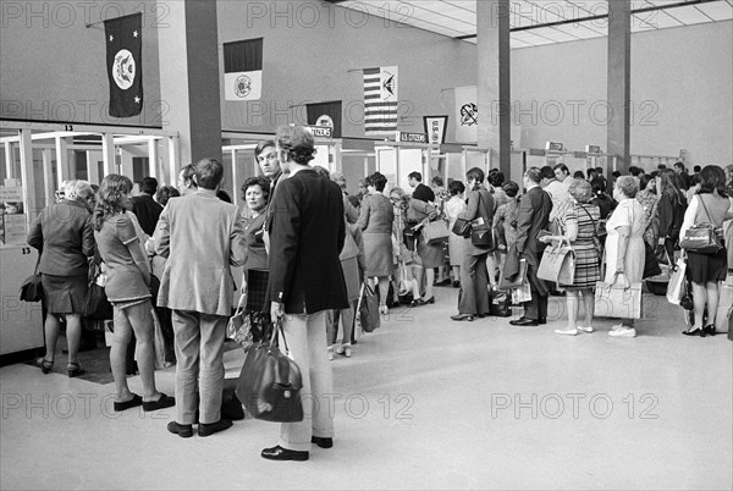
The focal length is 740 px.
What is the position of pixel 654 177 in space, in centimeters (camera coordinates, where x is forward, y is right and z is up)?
(1130, 441, 104)

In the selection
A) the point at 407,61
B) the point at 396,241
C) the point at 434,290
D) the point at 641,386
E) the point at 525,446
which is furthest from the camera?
the point at 407,61

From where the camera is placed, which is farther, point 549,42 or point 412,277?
point 549,42

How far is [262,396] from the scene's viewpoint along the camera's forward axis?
3613 millimetres

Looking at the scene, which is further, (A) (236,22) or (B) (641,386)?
(A) (236,22)

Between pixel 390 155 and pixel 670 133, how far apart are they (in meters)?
13.2

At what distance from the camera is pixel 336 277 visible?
12.8 ft

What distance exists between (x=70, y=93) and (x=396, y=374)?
8.38 metres

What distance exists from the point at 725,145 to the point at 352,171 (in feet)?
33.7

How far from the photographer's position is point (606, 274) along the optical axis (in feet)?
22.4

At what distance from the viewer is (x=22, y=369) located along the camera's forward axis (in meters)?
5.93

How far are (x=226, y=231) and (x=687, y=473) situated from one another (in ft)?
8.89

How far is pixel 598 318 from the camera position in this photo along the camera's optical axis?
7.89m

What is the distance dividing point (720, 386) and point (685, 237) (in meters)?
1.82

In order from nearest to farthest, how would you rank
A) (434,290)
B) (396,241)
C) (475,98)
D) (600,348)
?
(600,348)
(396,241)
(434,290)
(475,98)

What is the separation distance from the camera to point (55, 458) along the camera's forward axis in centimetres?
396

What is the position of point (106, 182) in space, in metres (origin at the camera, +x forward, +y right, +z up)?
(4.58, -1.61, 0.39)

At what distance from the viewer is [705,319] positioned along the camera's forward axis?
699cm

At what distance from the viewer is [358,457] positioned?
12.9 feet

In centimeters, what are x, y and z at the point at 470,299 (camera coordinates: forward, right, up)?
(773, 110, -57)

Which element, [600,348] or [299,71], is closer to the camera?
[600,348]

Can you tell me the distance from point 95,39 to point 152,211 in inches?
282

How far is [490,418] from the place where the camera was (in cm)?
454
